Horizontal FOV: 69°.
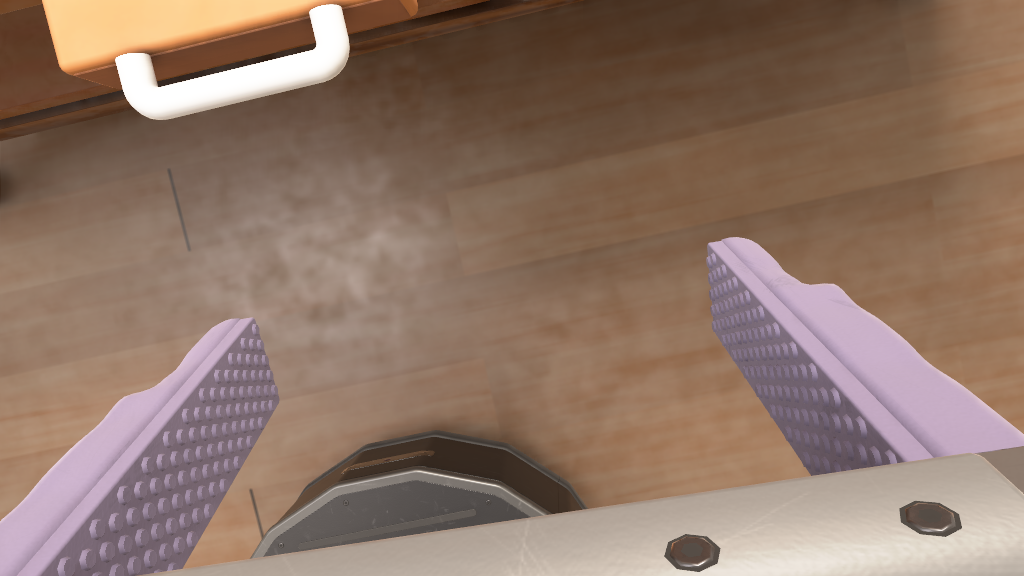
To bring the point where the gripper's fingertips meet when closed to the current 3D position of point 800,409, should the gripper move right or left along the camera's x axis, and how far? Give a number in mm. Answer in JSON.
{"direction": "right", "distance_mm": 56}

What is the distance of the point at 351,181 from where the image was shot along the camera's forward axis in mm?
1230

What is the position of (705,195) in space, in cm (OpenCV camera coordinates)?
(31.2, -14.9, 120.3)

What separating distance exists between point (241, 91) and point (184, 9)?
0.168 feet

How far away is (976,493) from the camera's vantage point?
6.7 centimetres

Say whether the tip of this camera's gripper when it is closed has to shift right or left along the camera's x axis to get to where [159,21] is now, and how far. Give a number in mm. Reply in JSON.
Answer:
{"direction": "left", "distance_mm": 168}

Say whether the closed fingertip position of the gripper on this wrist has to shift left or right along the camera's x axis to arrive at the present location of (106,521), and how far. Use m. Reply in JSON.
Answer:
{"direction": "left", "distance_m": 0.055}

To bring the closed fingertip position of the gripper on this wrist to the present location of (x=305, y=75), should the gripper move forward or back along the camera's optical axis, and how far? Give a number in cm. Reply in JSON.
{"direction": "forward", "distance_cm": 17.7}

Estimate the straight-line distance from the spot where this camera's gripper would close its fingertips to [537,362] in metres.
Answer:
1.064

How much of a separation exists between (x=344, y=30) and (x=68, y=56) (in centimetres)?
14.1

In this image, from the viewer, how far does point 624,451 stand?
1.248m

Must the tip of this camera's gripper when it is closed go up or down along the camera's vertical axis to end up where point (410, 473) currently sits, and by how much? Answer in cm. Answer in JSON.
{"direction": "down", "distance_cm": 24.2}

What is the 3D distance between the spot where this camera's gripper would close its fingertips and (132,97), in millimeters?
275

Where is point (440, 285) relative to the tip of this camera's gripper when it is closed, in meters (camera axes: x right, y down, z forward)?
(-0.112, -0.013, 1.053)

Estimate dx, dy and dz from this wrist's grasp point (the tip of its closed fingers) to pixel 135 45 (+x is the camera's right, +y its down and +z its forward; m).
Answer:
(-0.181, -0.129, 0.186)

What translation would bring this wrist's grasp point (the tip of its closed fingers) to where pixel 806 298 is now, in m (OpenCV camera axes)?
(0.060, -0.007, -0.048)

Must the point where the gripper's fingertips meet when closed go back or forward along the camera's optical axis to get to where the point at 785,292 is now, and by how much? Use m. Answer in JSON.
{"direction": "back", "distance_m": 0.045}

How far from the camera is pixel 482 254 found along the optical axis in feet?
4.035

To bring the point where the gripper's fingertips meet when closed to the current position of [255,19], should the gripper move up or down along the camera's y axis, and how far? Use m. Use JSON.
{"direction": "up", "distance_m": 0.141}

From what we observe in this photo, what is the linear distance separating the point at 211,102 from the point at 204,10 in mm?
46
